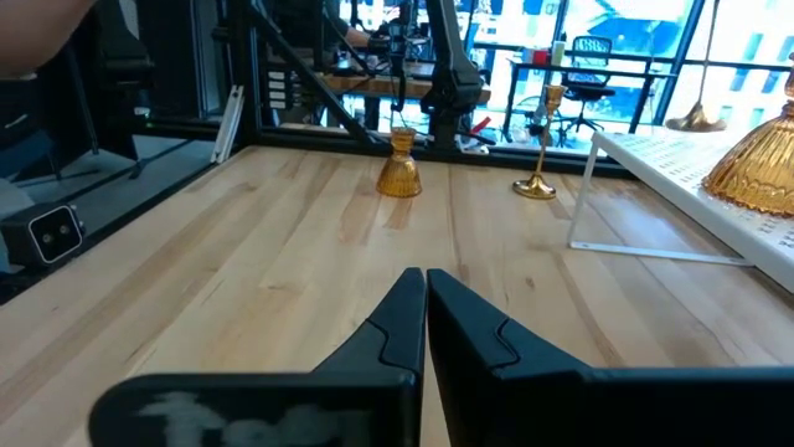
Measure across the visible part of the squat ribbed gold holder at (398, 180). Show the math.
Real size ≈ 9.7 cm
Edge pixels: (398, 128), (398, 196)
Apparent size = 196 - 128 = 68 px
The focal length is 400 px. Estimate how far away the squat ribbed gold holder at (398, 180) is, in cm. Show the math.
Distance = focal length · real size / apparent size = 400 · 9.7 / 68 = 57.1 cm
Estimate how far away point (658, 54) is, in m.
3.086
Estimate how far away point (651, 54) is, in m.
3.088
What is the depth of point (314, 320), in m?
0.336
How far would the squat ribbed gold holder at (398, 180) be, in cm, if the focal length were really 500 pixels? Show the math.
Distance = focal length · real size / apparent size = 500 · 9.7 / 68 = 71.3 cm
